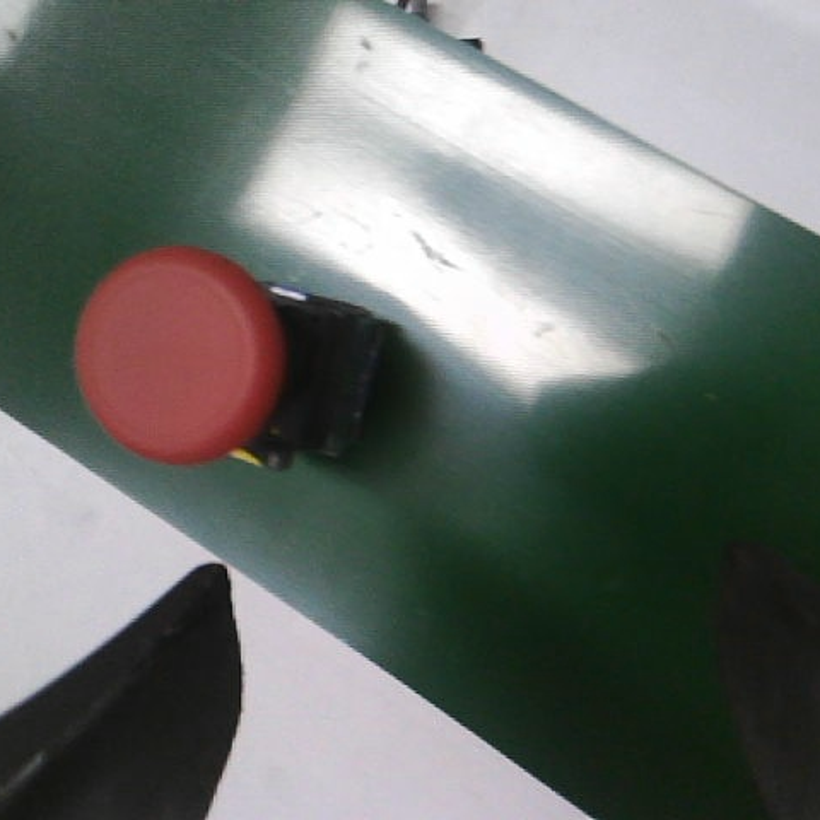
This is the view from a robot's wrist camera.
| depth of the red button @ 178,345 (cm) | 14 |
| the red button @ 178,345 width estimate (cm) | 4 |
